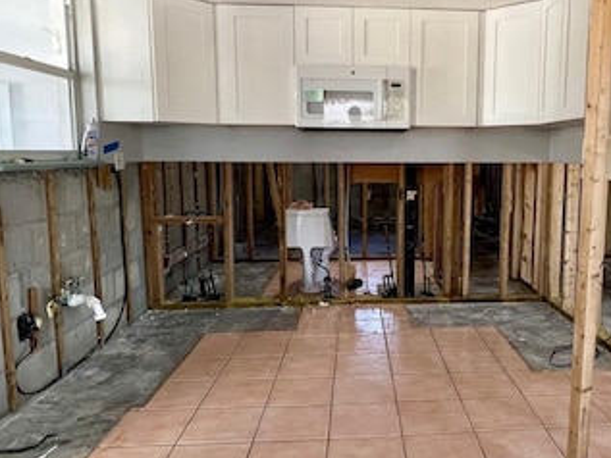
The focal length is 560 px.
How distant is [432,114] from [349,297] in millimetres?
1746

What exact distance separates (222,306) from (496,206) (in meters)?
5.15

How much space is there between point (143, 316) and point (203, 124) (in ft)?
5.41

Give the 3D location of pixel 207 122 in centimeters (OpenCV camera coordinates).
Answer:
(-67, -77, 419)

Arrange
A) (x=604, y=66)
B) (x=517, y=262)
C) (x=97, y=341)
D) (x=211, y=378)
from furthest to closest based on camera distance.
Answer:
(x=517, y=262), (x=97, y=341), (x=211, y=378), (x=604, y=66)

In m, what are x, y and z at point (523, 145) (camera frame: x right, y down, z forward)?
(1.83, -0.70, 4.40)

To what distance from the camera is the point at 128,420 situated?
9.65ft

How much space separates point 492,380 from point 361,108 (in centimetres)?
207

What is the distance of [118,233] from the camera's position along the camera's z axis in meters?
4.43

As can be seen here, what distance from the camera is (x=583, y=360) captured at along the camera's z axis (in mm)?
1879

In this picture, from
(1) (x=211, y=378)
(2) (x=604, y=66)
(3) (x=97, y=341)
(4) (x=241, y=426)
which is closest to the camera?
(2) (x=604, y=66)

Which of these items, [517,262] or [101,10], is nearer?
[101,10]

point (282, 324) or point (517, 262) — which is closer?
point (282, 324)

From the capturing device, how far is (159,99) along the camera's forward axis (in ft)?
13.2

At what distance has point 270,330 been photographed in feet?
13.9

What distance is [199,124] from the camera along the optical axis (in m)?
4.28

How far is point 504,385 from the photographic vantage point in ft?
9.81

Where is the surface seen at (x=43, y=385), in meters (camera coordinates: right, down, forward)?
(-1.41, 0.88, 3.40)

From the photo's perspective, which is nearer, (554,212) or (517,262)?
(554,212)

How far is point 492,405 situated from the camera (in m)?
2.77

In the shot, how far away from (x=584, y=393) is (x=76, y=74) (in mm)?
3548

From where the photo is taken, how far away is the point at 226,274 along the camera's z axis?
4.93 metres

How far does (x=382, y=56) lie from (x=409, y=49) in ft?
0.67
